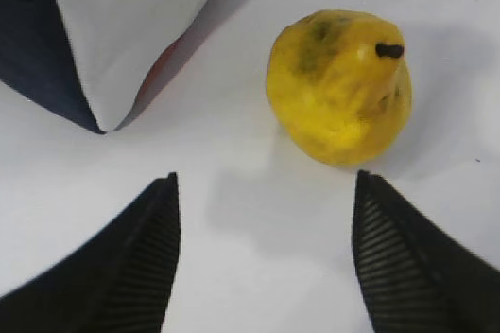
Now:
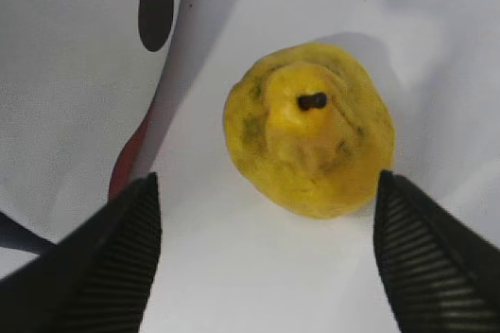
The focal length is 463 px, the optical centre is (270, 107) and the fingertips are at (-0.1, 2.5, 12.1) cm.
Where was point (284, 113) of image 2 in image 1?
[360, 53]
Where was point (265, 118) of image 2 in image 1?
[328, 56]
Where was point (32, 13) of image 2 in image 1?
out of view
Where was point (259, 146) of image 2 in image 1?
[309, 80]
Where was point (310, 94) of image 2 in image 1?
[388, 44]
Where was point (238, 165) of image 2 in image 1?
[272, 95]
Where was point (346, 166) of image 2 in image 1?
[376, 120]
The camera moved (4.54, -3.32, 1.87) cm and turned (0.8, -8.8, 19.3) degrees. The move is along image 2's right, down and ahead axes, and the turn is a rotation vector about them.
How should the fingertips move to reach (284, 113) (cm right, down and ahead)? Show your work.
Same point in image 1: (360, 53)
Lens distortion: small
With the camera's turn undone = (360, 53) rotated by (-0.8, 8.8, -19.3) degrees = (412, 18)
Shift in x = 412 - 284 = 128 px
Pixels from centre = 412 - 270 = 142 px
Depth = (focal length * move right - pixels from centre * move ahead) / shift = (463 * 4.54 - 142 * 1.87) / 128 = (2102.02 - 265.54) / 128 = 1836.48 / 128 = 14.3 cm
Right of the camera = (x - centre x) * depth / focal length = (284 - 270) * 14.3 / 463 = 0.4 cm
Down from the camera = (y - centre y) * depth / focal length = (113 - 107) * 14.3 / 463 = 0.2 cm
From the fingertips = (right, down, depth) - fingertips = (0.4, 0.2, 14.3) - (-0.1, 2.5, 12.1) = (0.5, -2.3, 2.2) cm
Between the fingers? no
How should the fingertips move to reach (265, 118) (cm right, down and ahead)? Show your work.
Same point in image 1: (328, 56)
Lens distortion: small
With the camera's turn undone = (328, 56) rotated by (-0.8, 8.8, -19.3) degrees = (381, 32)
Shift in x = 381 - 265 = 116 px
Pixels from centre = 381 - 270 = 111 px
Depth = (focal length * move right - pixels from centre * move ahead) / shift = (463 * 4.54 - 111 * 1.87) / 116 = (2102.02 - 207.57) / 116 = 1894.45 / 116 = 16.3 cm
Right of the camera = (x - centre x) * depth / focal length = (265 - 270) * 16.3 / 463 = -0.2 cm
Down from the camera = (y - centre y) * depth / focal length = (118 - 107) * 16.3 / 463 = 0.4 cm
From the fingertips = (right, down, depth) - fingertips = (-0.2, 0.4, 16.3) - (-0.1, 2.5, 12.1) = (-0.1, -2.1, 4.2) cm
Between the fingers? no
